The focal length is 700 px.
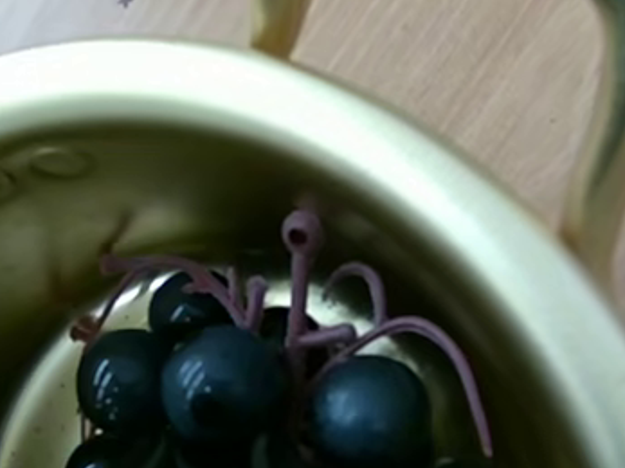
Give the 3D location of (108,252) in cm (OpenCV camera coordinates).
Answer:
(-4.3, 0.4, 14.7)

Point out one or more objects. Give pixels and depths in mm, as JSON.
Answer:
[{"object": "pot", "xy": [434, 200], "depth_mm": 81}]

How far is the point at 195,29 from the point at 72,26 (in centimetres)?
3.6

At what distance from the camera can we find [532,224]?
0.078 metres

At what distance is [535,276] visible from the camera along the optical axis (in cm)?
7.6

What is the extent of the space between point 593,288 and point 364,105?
0.034 metres

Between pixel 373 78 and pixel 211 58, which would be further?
pixel 373 78

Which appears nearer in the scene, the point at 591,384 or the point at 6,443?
the point at 591,384

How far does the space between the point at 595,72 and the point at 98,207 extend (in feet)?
0.354

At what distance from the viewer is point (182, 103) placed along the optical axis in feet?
0.305

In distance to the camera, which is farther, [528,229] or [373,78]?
[373,78]

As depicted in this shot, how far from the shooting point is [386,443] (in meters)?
0.107

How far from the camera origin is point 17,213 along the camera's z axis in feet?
0.412

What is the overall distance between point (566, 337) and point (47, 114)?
7.6cm

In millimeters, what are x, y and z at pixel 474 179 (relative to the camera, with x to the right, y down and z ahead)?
(18, -6, 80)

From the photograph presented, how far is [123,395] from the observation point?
115 millimetres

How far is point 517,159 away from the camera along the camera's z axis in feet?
0.505

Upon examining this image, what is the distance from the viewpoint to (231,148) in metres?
0.098
